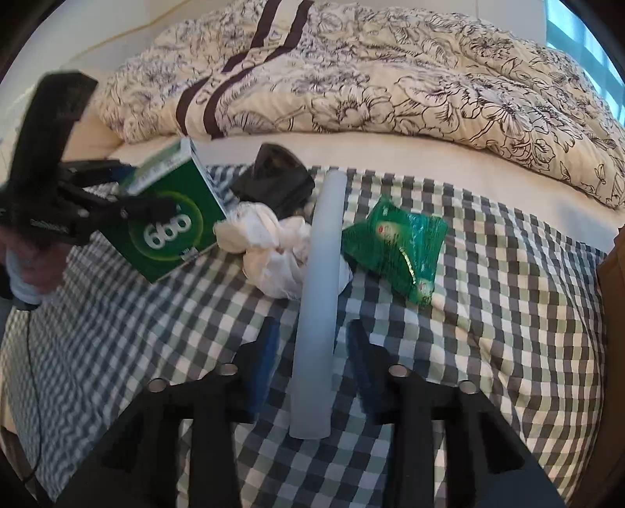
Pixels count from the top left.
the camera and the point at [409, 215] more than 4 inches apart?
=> yes
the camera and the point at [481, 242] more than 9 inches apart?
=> no
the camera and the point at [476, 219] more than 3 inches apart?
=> yes
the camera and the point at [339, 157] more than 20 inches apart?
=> no
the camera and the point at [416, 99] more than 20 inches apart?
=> no
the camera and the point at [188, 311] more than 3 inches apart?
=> yes
